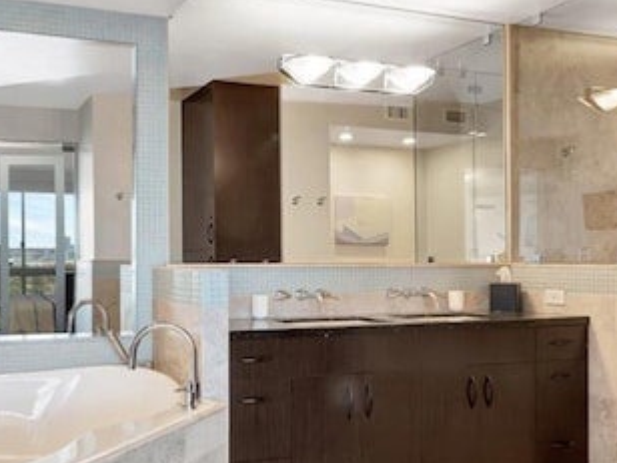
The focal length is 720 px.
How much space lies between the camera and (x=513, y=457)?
3.46 meters

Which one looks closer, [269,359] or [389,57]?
[269,359]

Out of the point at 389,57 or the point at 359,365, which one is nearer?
the point at 359,365

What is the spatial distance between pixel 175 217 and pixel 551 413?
2028 millimetres

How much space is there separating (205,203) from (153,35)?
0.82 meters

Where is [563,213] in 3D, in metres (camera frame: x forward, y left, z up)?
(4.02, -1.30, 0.08)

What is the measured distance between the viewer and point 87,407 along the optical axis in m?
2.83

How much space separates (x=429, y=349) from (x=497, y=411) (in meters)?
0.48

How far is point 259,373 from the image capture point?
2863mm

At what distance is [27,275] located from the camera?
10.1 ft

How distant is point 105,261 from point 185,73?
1.03 metres

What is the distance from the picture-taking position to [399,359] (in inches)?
126

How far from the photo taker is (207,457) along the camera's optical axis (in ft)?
7.67

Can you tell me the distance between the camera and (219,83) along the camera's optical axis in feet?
12.2

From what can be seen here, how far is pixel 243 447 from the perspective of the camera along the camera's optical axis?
2.80 meters

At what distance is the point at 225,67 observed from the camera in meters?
3.77

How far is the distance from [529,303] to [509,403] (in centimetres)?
80

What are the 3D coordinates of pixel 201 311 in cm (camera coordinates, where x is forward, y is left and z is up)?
(271, 41, -31)

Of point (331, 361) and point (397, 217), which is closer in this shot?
point (331, 361)

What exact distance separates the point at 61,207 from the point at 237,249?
902 mm

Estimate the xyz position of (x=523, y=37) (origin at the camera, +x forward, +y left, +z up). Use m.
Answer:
(4.30, -1.15, 1.05)
